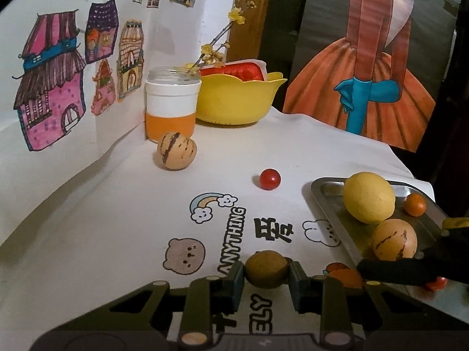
If a depth map placed the small red ball fruit at (270, 178) at the distance where the brown round fruit at (265, 268) really is, would the mapped distance for the small red ball fruit at (270, 178) be too low or too high?
[A] too low
[B] too high
A
If fog creeps into the image from the bottom edge, which of the small red ball fruit at (270, 178) or the brown round fruit at (265, 268) is swallowed first?
[A] the small red ball fruit
[B] the brown round fruit
B
